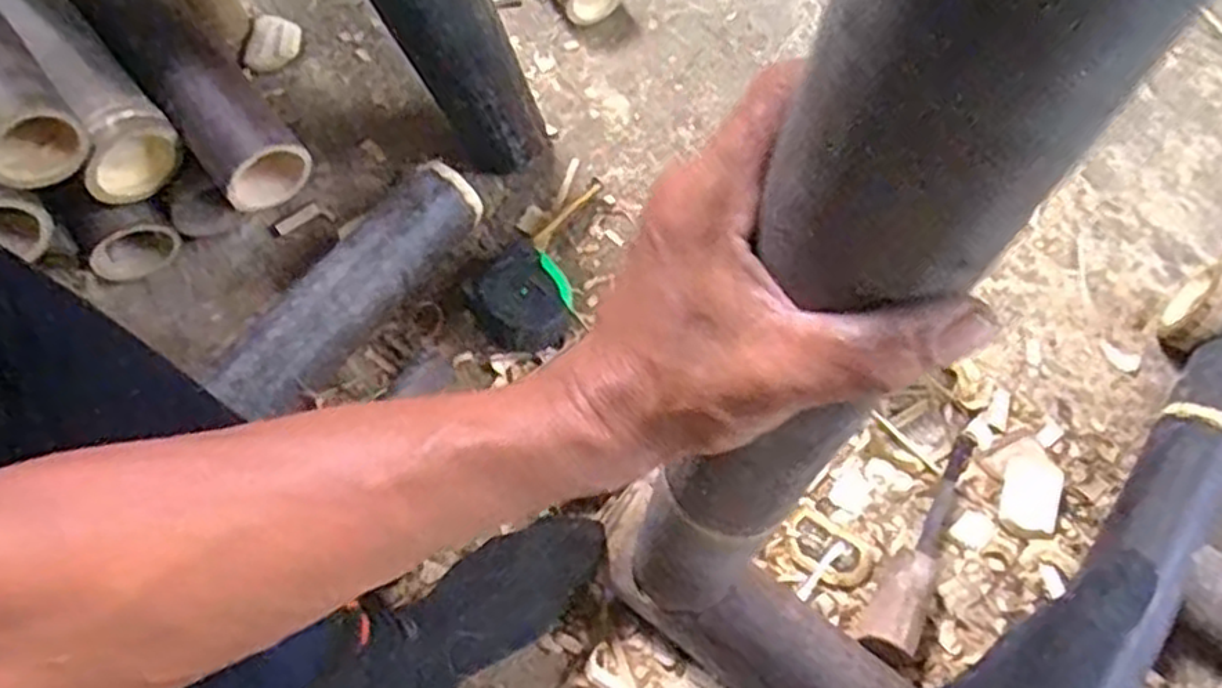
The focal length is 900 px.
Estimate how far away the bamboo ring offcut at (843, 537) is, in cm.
70.0
